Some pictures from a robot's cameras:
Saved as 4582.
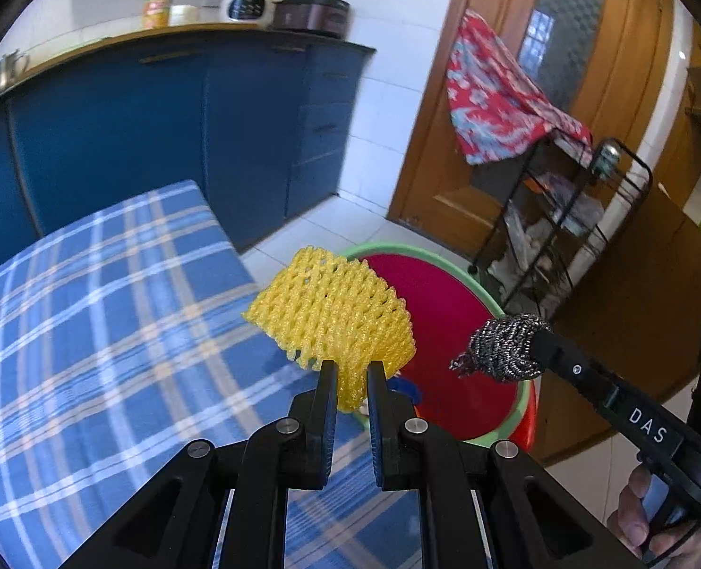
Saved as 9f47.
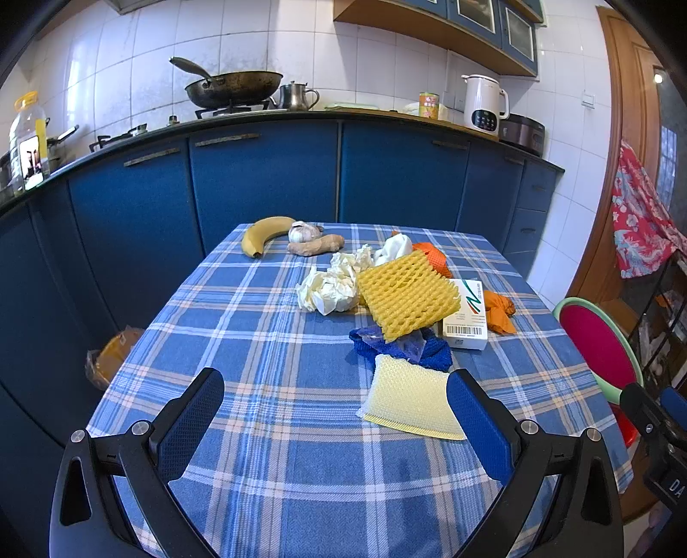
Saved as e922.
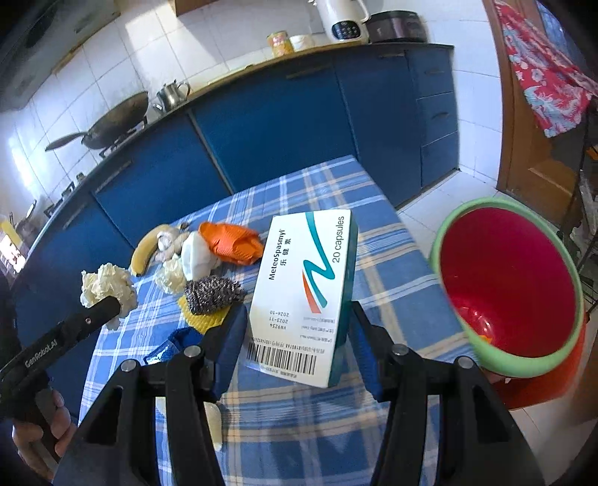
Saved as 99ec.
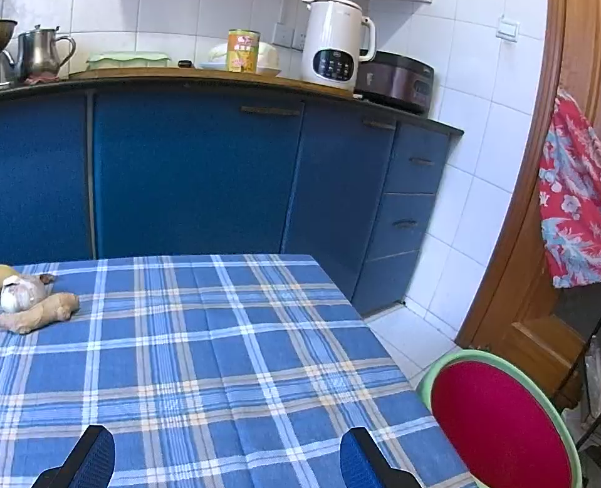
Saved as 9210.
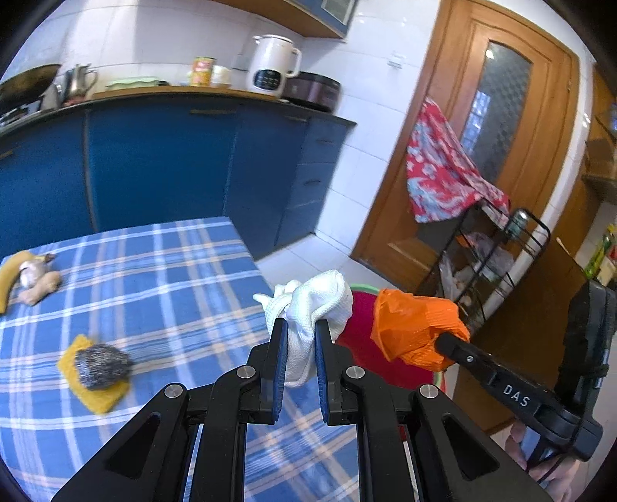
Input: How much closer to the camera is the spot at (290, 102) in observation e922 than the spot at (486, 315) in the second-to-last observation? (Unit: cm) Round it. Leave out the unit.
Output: 78
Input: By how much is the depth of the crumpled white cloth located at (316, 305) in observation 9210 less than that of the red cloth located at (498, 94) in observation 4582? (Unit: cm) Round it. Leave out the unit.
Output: 66
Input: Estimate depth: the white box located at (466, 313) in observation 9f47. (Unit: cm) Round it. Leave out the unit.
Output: 26
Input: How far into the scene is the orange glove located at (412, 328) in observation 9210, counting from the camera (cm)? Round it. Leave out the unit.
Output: 18
